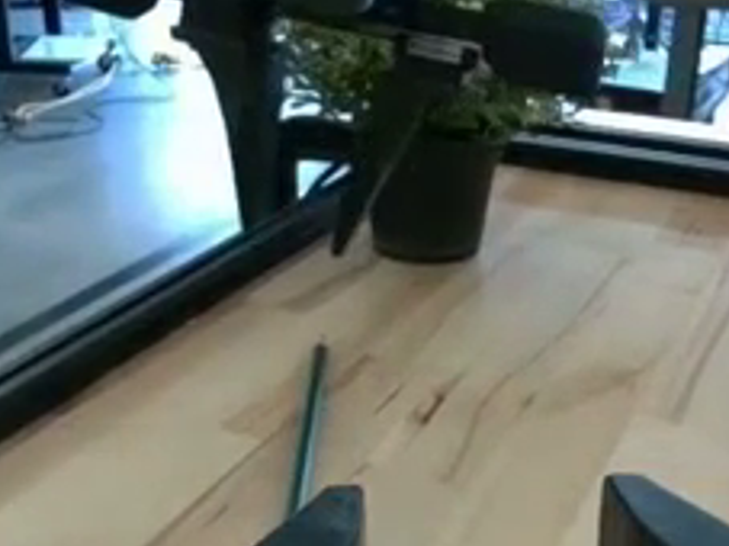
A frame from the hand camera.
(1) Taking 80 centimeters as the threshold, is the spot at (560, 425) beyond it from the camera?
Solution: No
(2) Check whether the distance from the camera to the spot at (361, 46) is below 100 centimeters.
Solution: Yes
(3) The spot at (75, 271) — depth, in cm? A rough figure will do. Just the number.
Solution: 304
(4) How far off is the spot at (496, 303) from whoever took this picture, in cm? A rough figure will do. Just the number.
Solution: 56
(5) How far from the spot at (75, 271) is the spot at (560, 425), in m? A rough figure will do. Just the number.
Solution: 2.76
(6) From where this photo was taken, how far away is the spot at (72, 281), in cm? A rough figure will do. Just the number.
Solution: 299
